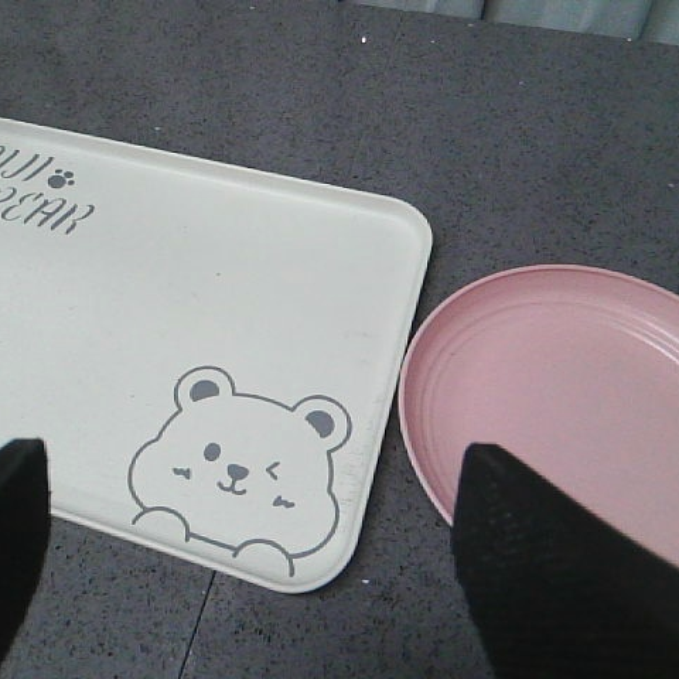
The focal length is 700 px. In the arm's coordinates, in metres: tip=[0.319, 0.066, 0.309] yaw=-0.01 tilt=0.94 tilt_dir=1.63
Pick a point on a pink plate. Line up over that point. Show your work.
Pink plate: at (575, 367)
Spot straight below the gripper: (291, 667)
Offset right in the image ≈ 0.164 m
Offset up in the image ≈ 0.155 m
Image right, in the arm's axes = (cos(yaw), sin(yaw)) = (cos(-0.01), sin(-0.01)) = (1.000, -0.010)
Image up, in the arm's axes = (-sin(yaw), cos(yaw)) = (0.010, 1.000)
Move = offset right × image right + offset up × image up = 0.164 × (1.000, -0.010) + 0.155 × (0.010, 1.000) = (0.166, 0.153) m
Goal = tip + move = (0.319, 0.066) + (0.166, 0.153) = (0.485, 0.219) m
Length of the move = √(0.166² + 0.153²) = 0.226 m
Lined up before the move (within 0.02 m)? 0.226 ≥ 0.02, so no
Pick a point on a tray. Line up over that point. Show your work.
Tray: at (181, 318)
Spot straight below the gripper: (291, 667)
Offset right in the image ≈ -0.065 m
Offset up in the image ≈ 0.195 m
Image right, in the arm's axes = (cos(yaw), sin(yaw)) = (cos(-0.01), sin(-0.01)) = (1.000, -0.010)
Image up, in the arm's axes = (-sin(yaw), cos(yaw)) = (0.010, 1.000)
Move = offset right × image right + offset up × image up = -0.065 × (1.000, -0.010) + 0.195 × (0.010, 1.000) = (-0.063, 0.196) m
Goal = tip + move = (0.319, 0.066) + (-0.063, 0.196) = (0.256, 0.262) m
Length of the move = √((-0.063)² + 0.196²) = 0.206 m
Lined up before the move (within 0.02 m)? 0.206 ≥ 0.02, so no
